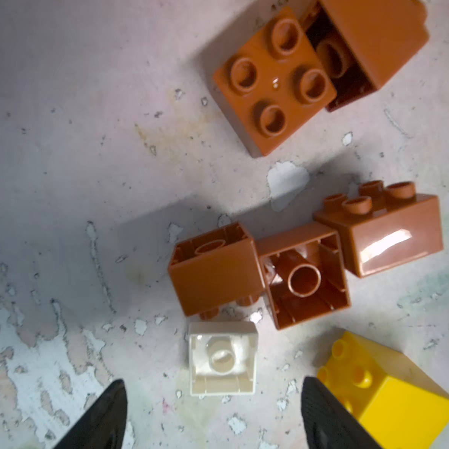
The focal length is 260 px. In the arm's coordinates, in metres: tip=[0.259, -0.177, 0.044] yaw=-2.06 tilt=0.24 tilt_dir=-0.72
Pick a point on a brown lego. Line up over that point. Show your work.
Brown lego: pixel (300, 255)
Where the gripper would land: (208, 336)
Gap right in the picture ~ 0.038 m
Gap up in the picture ~ 0.042 m
Picture right, in the arm's axes = (cos(yaw), sin(yaw)) = (cos(-2.06), sin(-2.06)) = (-0.470, -0.883)
Picture up, in the arm's axes = (-sin(yaw), cos(yaw)) = (0.883, -0.470)
Move = gap right * picture right + gap up * picture up = 0.038 * (-0.470, -0.883) + 0.042 * (0.883, -0.470) = (0.019, -0.053) m
Goal = tip + move = (0.259, -0.177) + (0.019, -0.053) = (0.278, -0.230) m
Length of the move = sqrt(0.019**2 + (-0.053)**2) = 0.056 m
Already lined up (within 0.02 m)? 0.056 >= 0.02, so no
